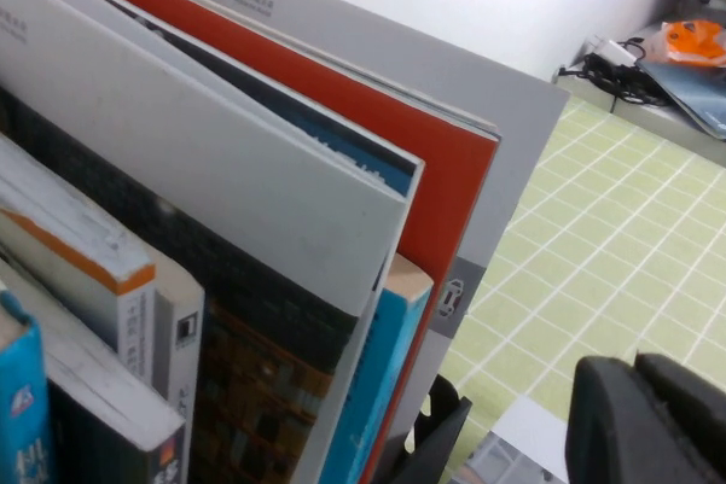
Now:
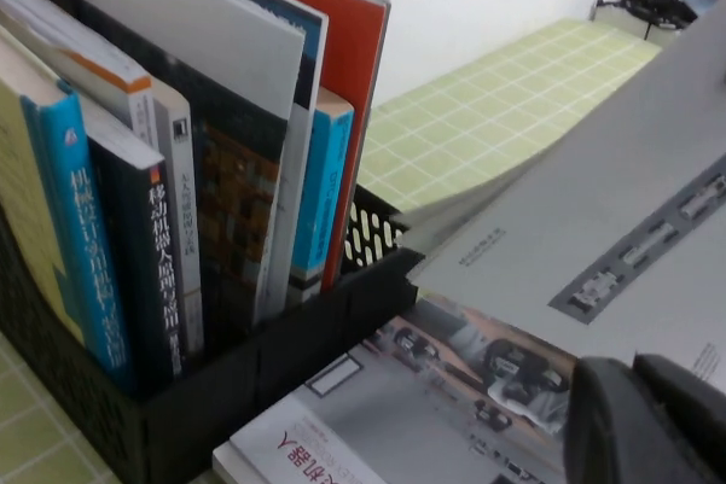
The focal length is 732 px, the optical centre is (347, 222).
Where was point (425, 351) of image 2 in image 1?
out of view
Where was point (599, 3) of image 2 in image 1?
[561, 72]
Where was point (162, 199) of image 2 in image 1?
[171, 481]
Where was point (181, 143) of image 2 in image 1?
[185, 347]
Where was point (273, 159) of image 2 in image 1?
[325, 368]
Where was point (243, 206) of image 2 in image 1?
[263, 421]
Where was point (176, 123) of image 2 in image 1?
[183, 322]
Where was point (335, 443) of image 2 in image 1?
out of view
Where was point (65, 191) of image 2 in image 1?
[5, 481]
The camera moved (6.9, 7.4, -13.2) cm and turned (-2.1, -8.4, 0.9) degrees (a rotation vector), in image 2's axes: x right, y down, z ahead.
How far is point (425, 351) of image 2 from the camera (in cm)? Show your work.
Same point in image 1: out of view, so can't triangulate
Estimated depth ~ 51.9 cm
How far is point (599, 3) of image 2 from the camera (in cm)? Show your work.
Same point in image 1: (561, 72)
Lens distortion: small
Without the rotation = (561, 72) rotated by (2.1, 8.4, -0.9) degrees = (683, 30)
Shift in x = 683 - 599 = 84 px
Pixels from centre = 683 - 347 = 336 px
Depth = (focal length * move right - pixels from centre * move ahead) / shift = (732 * 6.9 - 336 * (-13.2)) / 84 = (5050.8 - (-4435.2)) / 84 = 9486 / 84 = 112.9 cm
